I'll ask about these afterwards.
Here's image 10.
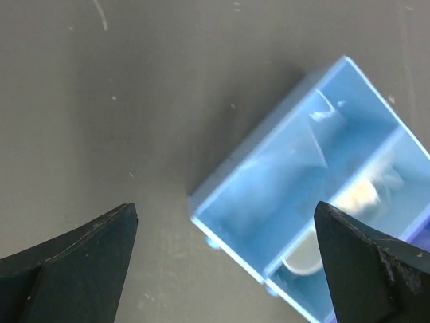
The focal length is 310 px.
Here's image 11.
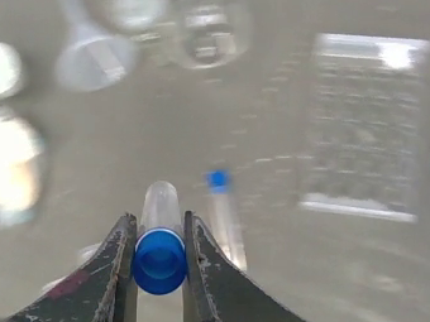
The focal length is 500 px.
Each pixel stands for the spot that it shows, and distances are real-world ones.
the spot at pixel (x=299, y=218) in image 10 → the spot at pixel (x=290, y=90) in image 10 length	12.2 centimeters
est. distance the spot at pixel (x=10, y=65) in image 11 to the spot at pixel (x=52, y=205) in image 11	12.6 centimeters
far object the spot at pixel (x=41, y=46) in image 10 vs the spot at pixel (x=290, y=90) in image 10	the spot at pixel (x=290, y=90) in image 10
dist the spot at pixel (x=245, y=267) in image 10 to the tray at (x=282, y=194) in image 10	10.0 centimeters
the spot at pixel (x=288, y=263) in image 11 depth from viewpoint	39.9 centimeters
